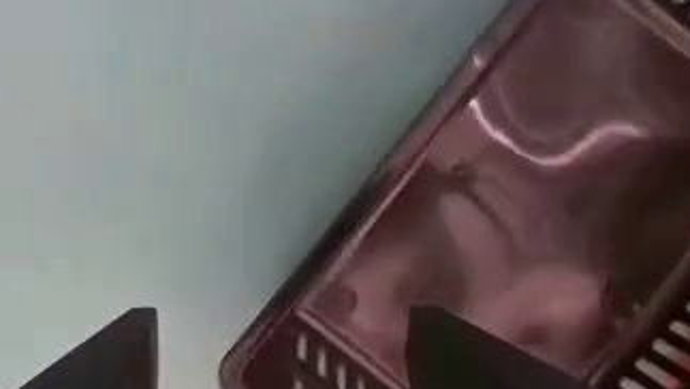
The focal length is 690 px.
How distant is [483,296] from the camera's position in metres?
0.206

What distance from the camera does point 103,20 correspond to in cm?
18.4

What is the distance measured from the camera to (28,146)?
0.607ft

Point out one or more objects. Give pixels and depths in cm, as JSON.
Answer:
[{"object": "loose black basket", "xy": [582, 231], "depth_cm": 20.7}]

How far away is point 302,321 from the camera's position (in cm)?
19.5

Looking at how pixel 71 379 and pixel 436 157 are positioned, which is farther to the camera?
pixel 436 157

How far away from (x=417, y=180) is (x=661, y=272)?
7.4 centimetres

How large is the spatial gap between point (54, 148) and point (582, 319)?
0.516 feet

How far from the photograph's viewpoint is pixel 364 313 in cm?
20.2

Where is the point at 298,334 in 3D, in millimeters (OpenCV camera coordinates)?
(-13, 37, 185)

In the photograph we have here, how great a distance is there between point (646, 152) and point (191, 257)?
5.09 inches

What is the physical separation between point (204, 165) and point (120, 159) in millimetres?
23

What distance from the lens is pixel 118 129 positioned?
188mm

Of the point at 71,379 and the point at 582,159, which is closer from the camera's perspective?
the point at 71,379

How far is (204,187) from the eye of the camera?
194mm

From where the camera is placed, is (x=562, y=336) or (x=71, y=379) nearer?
(x=71, y=379)

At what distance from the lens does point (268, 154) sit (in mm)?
195

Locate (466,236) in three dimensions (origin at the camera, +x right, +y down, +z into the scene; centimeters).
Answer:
(3.3, 1.2, 20.3)
